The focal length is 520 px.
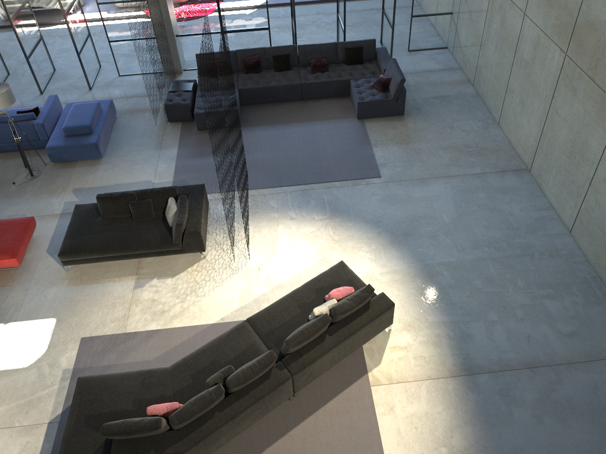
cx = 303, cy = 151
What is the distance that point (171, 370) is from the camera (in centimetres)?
597

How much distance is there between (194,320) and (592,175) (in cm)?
575

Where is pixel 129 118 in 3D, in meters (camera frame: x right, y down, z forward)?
(-3.59, -0.68, 10.74)

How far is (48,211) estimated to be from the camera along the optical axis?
8.69m

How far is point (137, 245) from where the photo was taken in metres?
7.52

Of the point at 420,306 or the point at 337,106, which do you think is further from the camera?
the point at 337,106

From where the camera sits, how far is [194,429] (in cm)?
530

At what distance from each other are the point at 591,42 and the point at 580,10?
51 centimetres

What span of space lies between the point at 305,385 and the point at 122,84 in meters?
8.30

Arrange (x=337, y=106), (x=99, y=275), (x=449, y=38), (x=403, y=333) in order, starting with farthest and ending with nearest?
(x=449, y=38) → (x=337, y=106) → (x=99, y=275) → (x=403, y=333)

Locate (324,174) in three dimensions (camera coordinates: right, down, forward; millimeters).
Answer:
(379, 412, 9100)

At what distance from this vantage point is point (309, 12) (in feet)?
47.2

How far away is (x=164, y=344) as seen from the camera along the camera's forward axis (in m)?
6.68

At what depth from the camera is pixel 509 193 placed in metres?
8.55

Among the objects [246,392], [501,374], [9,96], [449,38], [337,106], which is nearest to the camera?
[246,392]

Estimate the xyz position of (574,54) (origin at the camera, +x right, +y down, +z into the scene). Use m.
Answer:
(3.80, -1.36, 7.28)

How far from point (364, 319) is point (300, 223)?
7.64ft

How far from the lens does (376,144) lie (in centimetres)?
971

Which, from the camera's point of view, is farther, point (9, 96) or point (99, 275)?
point (9, 96)

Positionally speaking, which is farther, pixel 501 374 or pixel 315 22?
pixel 315 22

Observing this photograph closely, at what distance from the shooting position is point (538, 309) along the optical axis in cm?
685

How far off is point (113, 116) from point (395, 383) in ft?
24.5

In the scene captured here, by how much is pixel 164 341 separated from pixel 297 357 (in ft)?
6.34
